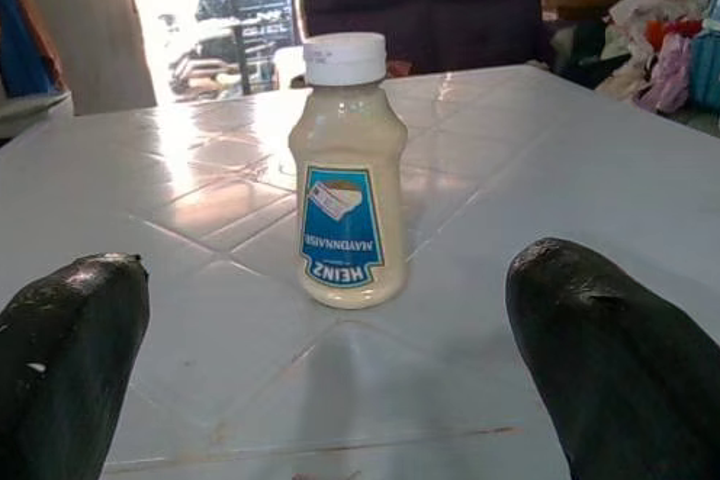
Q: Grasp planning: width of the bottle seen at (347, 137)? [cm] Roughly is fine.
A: Close to 5 cm.
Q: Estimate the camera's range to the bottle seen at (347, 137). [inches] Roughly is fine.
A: Estimated at 11 in.
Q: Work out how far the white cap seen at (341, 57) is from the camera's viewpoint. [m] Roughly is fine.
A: About 0.27 m from the camera.
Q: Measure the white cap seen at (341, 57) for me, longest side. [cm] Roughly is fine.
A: I'd guess 4 cm.
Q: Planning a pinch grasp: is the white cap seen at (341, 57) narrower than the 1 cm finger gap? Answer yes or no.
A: No.
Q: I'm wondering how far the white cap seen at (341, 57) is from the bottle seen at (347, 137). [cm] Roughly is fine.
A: Looks like 4 cm.
